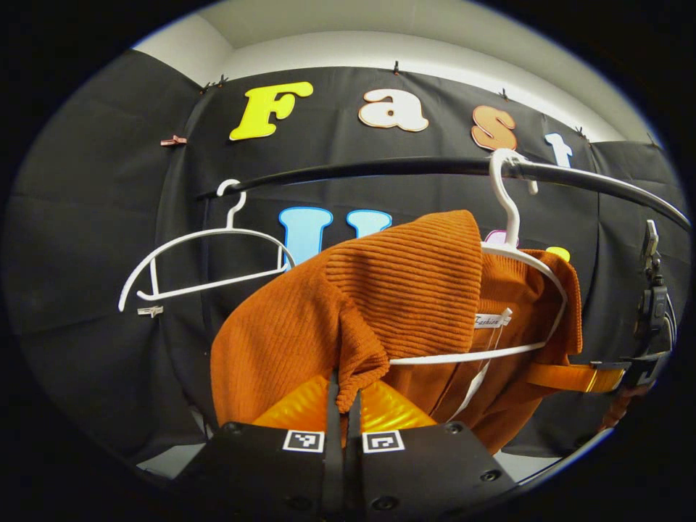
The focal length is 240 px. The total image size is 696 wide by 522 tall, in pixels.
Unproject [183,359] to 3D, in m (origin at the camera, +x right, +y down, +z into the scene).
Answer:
(-0.665, 0.447, 0.682)

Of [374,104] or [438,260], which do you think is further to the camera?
[374,104]

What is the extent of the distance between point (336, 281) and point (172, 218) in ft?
2.730

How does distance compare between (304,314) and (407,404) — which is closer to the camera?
(407,404)

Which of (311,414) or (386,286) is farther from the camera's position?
(386,286)

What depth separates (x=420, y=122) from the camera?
61.5cm

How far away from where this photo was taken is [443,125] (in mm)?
606

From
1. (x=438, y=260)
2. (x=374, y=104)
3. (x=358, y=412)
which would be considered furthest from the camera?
(x=374, y=104)

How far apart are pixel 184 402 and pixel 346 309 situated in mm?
1139

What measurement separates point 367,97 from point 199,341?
1.182 m

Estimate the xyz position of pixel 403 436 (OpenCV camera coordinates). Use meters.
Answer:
(0.020, 0.071, 0.058)

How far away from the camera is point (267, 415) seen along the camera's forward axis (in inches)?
3.09

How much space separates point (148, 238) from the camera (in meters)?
0.600

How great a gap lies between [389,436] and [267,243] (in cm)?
66.8

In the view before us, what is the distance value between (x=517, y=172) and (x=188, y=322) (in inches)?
38.48

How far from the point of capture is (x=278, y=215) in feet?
2.159

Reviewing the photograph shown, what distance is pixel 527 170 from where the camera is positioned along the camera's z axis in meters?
0.124

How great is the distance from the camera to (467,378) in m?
0.186

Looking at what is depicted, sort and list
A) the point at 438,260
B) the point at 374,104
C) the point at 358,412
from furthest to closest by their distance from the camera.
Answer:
1. the point at 374,104
2. the point at 438,260
3. the point at 358,412

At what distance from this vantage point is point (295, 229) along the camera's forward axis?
66.0 centimetres

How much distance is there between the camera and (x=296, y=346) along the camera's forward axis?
0.122 m

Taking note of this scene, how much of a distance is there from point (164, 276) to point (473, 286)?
0.911 metres

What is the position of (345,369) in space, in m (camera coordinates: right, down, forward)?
(-0.001, 0.064, 0.109)
